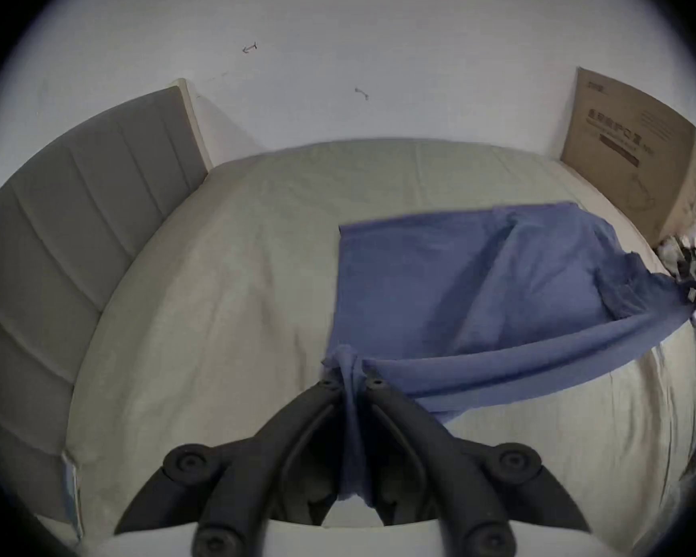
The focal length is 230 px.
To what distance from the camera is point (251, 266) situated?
0.297 m

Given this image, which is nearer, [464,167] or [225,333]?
[225,333]

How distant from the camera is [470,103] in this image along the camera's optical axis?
0.555 metres

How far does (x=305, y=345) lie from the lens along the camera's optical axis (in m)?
0.213

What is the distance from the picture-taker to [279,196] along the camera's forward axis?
1.405 feet

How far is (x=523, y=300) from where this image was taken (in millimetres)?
215

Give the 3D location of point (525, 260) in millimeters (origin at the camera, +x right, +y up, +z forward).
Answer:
(243, 25, 250)

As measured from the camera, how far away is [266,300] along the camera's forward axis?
255 mm

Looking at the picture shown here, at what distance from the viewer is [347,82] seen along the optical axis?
1.762ft

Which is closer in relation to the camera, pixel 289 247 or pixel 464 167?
pixel 289 247

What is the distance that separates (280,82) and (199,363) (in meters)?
0.781

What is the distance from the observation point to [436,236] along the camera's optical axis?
0.953ft

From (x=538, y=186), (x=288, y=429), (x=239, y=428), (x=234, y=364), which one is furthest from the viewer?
(x=538, y=186)

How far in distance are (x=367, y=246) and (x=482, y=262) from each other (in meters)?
0.150

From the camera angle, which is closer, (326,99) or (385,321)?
(385,321)

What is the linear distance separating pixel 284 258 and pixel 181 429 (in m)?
0.245

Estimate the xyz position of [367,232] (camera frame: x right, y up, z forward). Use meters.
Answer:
(0.028, 0.064, 0.314)

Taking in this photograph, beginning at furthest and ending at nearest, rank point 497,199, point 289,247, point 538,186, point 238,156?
point 238,156
point 538,186
point 497,199
point 289,247

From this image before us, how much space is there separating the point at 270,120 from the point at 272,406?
0.807 m

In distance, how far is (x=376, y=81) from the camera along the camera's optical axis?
53.4cm

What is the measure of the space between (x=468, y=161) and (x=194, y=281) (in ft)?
2.214

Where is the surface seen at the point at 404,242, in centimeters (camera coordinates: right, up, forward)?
(7.5, 4.8, 29.3)

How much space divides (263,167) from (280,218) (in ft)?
1.098
